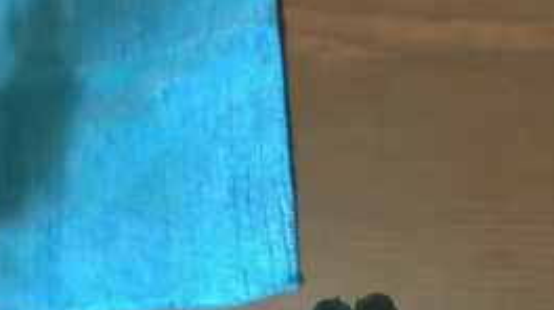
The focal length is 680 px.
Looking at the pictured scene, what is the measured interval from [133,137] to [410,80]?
16.3cm

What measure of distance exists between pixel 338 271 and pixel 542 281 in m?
0.100

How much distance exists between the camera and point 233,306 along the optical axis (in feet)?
1.207

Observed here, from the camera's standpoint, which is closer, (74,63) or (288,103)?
(288,103)

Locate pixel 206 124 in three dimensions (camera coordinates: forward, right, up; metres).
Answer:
(0.390, -0.038, 0.018)

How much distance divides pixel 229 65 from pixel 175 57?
0.035m

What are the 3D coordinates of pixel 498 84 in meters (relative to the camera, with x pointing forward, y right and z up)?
(0.341, 0.115, 0.036)

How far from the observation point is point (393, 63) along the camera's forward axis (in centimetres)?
36.3

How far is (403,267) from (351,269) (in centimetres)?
2.7

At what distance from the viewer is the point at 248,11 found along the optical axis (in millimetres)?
392

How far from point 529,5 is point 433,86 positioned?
0.220 ft

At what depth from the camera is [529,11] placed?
343mm

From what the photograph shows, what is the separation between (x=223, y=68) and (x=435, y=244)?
0.153 m

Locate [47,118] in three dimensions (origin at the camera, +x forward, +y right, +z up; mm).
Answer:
(430, -138, 23)

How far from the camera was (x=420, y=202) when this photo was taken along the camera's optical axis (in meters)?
0.344

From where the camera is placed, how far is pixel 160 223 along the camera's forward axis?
388 millimetres

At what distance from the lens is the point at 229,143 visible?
383mm

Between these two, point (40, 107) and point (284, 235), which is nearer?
point (284, 235)

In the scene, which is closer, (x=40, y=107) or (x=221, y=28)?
(x=221, y=28)

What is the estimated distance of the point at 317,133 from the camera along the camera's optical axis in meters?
0.370

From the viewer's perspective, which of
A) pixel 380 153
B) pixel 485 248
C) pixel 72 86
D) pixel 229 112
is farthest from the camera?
pixel 72 86

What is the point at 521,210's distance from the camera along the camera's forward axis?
32.7 centimetres

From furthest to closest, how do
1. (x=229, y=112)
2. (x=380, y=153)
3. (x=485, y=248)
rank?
(x=229, y=112), (x=380, y=153), (x=485, y=248)
